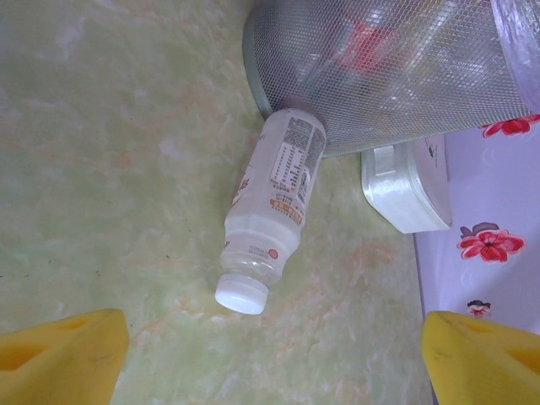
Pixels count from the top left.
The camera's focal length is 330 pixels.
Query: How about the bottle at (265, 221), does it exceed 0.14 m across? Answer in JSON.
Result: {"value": false}
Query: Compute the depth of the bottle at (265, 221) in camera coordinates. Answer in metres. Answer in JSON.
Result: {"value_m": 0.263}
